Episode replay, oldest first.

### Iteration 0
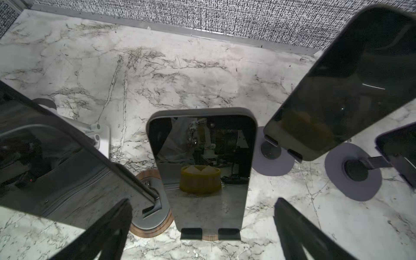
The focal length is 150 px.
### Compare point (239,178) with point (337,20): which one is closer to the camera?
point (239,178)


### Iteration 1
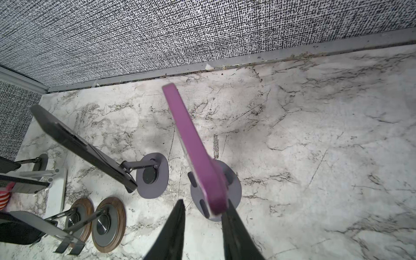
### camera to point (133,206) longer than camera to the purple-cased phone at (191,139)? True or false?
true

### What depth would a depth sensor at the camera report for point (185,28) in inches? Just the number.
11.0

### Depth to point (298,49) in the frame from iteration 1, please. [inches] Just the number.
10.3

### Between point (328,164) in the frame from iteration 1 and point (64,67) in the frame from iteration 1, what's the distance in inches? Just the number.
29.4

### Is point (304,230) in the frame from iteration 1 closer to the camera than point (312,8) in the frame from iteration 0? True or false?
true

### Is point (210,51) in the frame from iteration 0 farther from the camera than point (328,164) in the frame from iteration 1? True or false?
true

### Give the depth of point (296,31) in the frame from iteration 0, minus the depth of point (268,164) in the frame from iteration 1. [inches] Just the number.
4.1

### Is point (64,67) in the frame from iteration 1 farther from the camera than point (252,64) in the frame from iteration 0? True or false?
true

